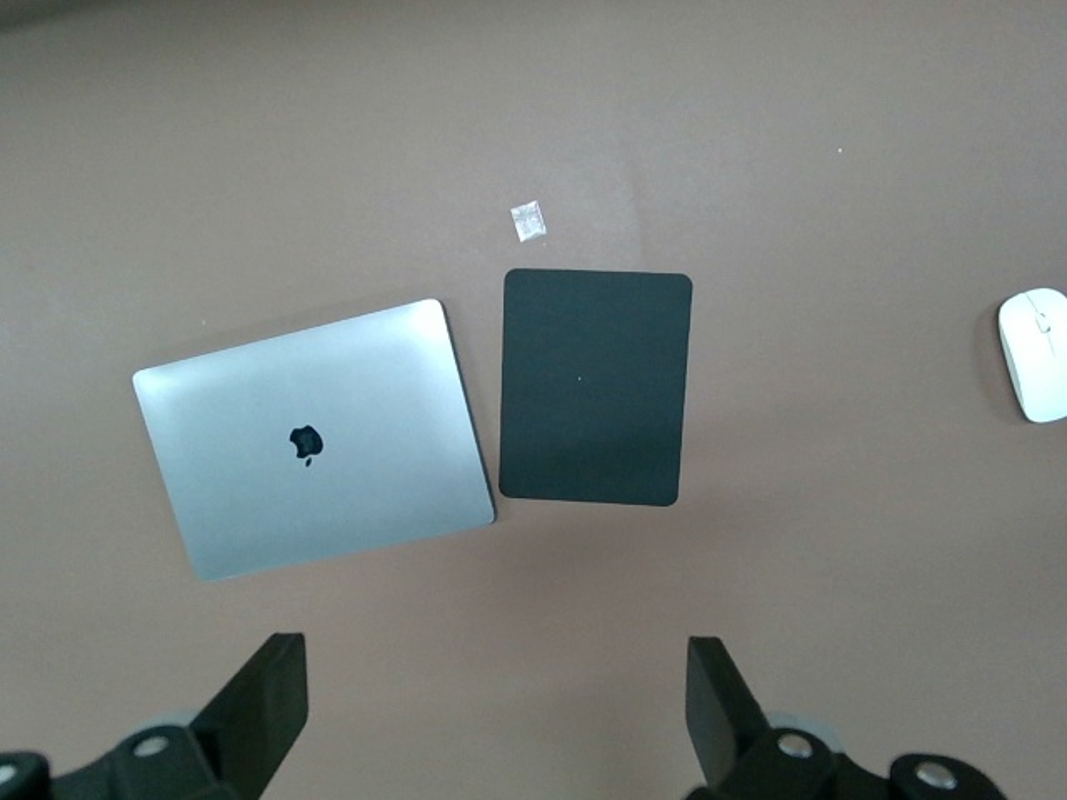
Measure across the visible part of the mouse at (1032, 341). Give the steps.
Actual size ≈ 10.8 cm
Edge pixels: (1032, 290), (1032, 420)
Apparent size = 420 - 290 = 130 px
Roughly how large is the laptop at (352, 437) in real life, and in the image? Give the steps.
Actual size ≈ 30.1 cm
Edge pixels: (165, 484), (468, 409)
Apparent size = sqrt((468 - 165)^2 + (484 - 409)^2) = 312 px
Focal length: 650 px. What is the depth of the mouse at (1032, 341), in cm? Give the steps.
Depth = focal length * actual size / apparent size = 650 * 10.8 / 130 = 54.0 cm
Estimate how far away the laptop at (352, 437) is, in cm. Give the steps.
Depth = focal length * actual size / apparent size = 650 * 30.1 / 312 = 62.7 cm
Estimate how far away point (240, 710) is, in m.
0.119
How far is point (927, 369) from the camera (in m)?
0.552
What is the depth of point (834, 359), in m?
0.557
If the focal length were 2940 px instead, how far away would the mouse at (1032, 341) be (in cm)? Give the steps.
Depth = focal length * actual size / apparent size = 2940 * 10.8 / 130 = 244.2 cm
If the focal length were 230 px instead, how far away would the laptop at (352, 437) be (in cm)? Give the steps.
Depth = focal length * actual size / apparent size = 230 * 30.1 / 312 = 22.2 cm
